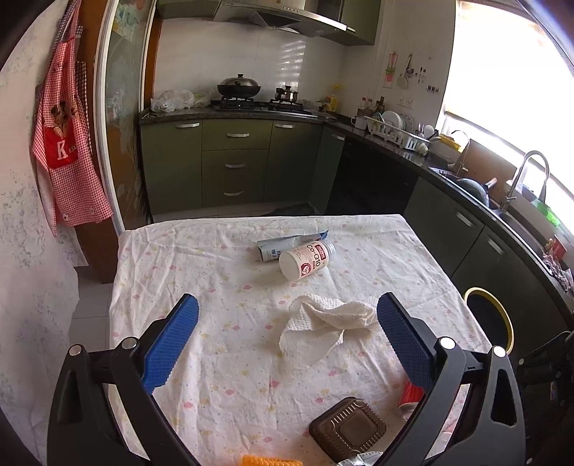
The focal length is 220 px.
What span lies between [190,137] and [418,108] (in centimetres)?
162.8

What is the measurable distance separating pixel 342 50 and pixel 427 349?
8.051ft

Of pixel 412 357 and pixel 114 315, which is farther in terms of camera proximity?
pixel 114 315

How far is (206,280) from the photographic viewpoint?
304 mm

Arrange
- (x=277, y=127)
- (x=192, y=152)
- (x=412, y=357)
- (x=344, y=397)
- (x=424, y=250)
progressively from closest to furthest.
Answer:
1. (x=412, y=357)
2. (x=344, y=397)
3. (x=424, y=250)
4. (x=192, y=152)
5. (x=277, y=127)

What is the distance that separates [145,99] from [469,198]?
1.952 metres

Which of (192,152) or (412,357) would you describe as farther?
(192,152)

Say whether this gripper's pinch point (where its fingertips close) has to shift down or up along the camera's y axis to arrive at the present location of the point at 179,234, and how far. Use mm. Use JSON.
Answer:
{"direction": "up", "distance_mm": 37}

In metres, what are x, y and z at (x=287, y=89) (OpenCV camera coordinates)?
(0.026, -1.144, 1.448)

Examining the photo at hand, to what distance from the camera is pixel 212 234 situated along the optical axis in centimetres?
35.5

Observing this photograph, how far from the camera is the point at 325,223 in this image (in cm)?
42.6

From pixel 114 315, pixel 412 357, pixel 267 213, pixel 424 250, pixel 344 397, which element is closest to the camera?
pixel 412 357

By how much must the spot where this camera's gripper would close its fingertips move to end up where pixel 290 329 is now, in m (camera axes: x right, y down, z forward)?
(0.007, 0.074, 0.111)

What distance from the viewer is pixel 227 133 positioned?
1275 millimetres

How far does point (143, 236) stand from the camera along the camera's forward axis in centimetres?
31.6

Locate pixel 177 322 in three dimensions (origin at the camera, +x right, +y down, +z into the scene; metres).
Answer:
(-0.048, 0.038, 0.085)

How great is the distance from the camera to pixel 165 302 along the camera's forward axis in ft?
0.850

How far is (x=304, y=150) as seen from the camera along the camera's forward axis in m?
1.560

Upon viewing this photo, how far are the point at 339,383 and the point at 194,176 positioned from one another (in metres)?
1.449

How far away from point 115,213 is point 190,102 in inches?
41.96

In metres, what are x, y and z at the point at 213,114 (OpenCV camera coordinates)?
(-0.437, -0.749, 1.157)

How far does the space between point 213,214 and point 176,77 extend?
1.187 m

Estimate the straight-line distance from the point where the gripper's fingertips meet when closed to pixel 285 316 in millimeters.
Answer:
166

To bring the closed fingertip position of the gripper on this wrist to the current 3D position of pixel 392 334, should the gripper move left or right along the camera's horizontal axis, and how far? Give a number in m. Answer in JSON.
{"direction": "right", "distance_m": 0.051}

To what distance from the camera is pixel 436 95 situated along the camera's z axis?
1.048 m

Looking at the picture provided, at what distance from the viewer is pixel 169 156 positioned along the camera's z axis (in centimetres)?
120.4

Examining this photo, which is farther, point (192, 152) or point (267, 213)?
point (267, 213)
